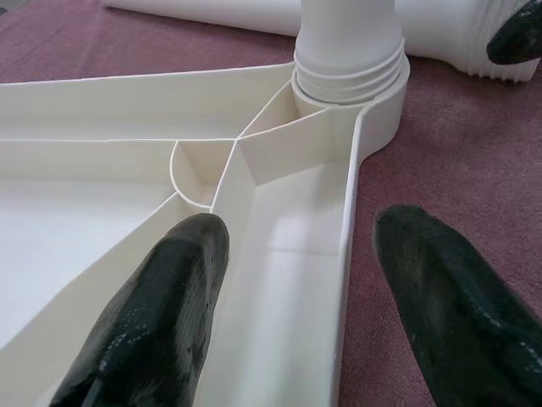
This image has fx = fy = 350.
How much depth separates pixel [428, 304] from pixel [450, 147]?
~0.093 m
How far is pixel [445, 267] from where the picture was taken?
~0.066 m
In terms of depth, which comes first from the camera: pixel [272, 362] or pixel [106, 223]?
Pixel [272, 362]
Is pixel [388, 178] less than 0.23 m away from where the picture was taken? Return a boolean.
True
For the log: distance between pixel [284, 370] and pixel [428, 304]?
~0.071 m
the depth at pixel [284, 370]?
~0.123 m
